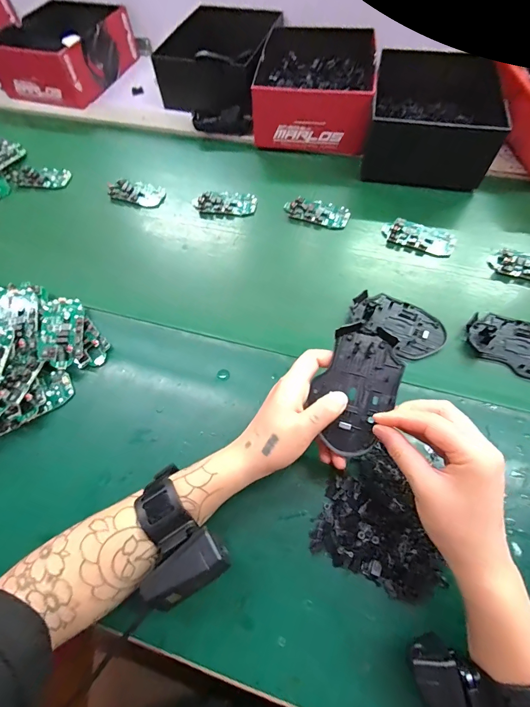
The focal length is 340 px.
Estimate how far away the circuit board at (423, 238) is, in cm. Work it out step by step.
Edges: (381, 228), (455, 247)
Real size ≈ 10.9 cm
Size in the image = √((455 - 381)² + (247 - 228)²) = 76 px
Depth = focal length × real size / size in the image = 340 × 10.9 / 76 = 48.8 cm
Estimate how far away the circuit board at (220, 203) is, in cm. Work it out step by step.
Edges: (192, 202), (257, 207)
Real size ≈ 10.3 cm
Size in the image = √((257 - 192)² + (207 - 202)²) = 65 px
Depth = focal length × real size / size in the image = 340 × 10.3 / 65 = 53.9 cm
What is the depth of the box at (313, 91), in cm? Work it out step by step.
Edges: (313, 27), (313, 153)
Real size ≈ 22.4 cm
Size in the image = 153 - 27 = 126 px
Depth = focal length × real size / size in the image = 340 × 22.4 / 126 = 60.4 cm
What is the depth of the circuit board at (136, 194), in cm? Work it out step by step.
Edges: (108, 188), (164, 199)
Real size ≈ 9.4 cm
Size in the image = √((164 - 108)² + (199 - 188)²) = 57 px
Depth = focal length × real size / size in the image = 340 × 9.4 / 57 = 56.1 cm
